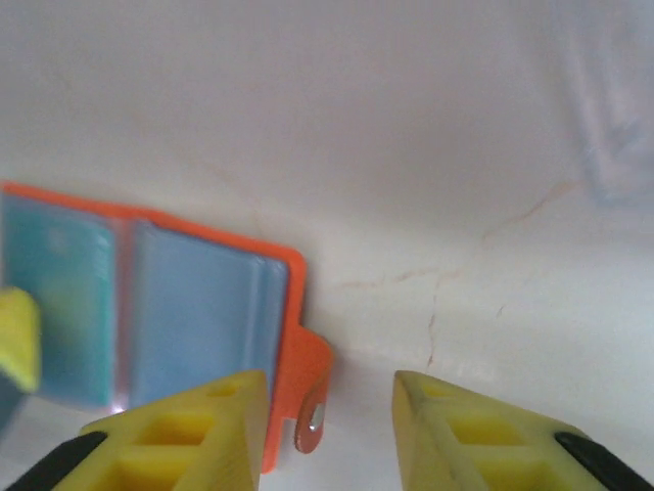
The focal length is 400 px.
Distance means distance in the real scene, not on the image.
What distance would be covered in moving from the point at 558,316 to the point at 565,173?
4.9 centimetres

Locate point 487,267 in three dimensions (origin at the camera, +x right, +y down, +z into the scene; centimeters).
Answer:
(5.8, 0.8, 14.2)

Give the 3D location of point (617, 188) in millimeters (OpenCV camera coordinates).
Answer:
(93, -18, 126)

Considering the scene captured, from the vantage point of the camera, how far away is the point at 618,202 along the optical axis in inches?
5.00

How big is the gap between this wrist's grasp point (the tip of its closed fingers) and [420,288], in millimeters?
67

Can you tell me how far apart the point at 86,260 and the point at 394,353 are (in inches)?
5.33

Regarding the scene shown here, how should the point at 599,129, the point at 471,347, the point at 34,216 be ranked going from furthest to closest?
the point at 34,216 → the point at 471,347 → the point at 599,129

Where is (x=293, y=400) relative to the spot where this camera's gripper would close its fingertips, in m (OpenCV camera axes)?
(-0.014, 0.030, 0.071)

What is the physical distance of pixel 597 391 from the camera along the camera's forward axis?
0.465ft

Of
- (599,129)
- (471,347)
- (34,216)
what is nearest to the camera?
(599,129)

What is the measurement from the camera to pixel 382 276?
152mm

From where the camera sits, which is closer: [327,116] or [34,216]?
[327,116]

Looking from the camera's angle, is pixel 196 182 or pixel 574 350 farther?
pixel 196 182

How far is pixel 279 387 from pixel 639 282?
135 millimetres

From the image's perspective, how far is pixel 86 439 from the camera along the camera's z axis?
6.2cm

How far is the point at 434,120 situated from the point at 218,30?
0.085m

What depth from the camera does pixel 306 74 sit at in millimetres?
142

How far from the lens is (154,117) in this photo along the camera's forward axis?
0.524 feet

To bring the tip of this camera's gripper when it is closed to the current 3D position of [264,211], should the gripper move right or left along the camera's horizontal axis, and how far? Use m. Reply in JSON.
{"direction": "left", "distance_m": 0.025}

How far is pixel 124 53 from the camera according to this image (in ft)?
0.514

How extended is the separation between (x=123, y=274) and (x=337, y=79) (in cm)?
11.9

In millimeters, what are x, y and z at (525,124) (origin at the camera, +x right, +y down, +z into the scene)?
(65, -39, 129)

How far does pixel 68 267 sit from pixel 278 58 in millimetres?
125

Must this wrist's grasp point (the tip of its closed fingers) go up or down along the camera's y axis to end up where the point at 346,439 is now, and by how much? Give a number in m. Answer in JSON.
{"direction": "down", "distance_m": 0.049}

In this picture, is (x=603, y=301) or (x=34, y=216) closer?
(x=603, y=301)

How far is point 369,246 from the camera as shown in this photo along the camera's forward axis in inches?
5.91

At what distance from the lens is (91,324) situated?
0.176 m
